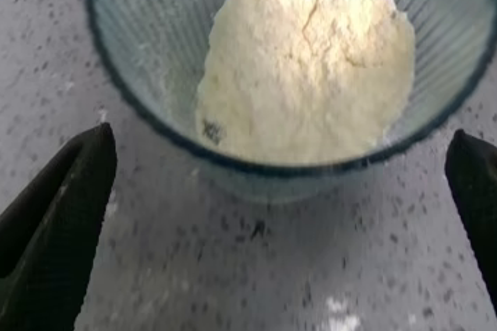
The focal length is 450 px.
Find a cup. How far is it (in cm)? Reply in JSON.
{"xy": [138, 9], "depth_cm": 10.8}
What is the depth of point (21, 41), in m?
0.207
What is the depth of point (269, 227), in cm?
18.6
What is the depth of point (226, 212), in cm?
18.8
